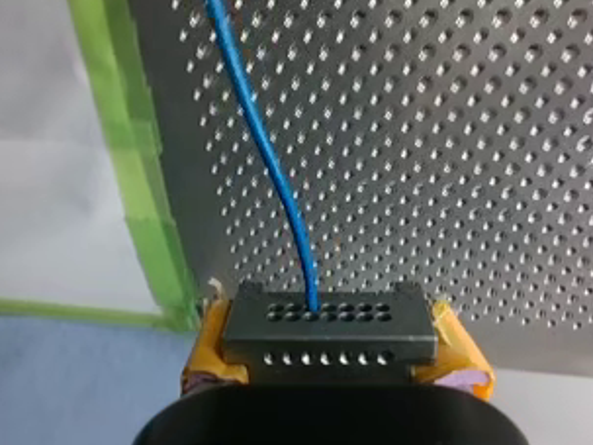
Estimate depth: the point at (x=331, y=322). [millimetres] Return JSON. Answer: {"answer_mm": 126}
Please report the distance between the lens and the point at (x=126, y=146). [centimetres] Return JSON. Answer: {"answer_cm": 44.7}
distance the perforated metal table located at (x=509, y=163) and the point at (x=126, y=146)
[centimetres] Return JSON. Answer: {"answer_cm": 27.6}
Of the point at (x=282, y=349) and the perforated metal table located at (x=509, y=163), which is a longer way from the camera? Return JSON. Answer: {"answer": "perforated metal table located at (x=509, y=163)"}
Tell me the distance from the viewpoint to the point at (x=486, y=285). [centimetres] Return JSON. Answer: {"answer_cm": 46.4}
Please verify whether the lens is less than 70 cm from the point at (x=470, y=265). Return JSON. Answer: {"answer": true}
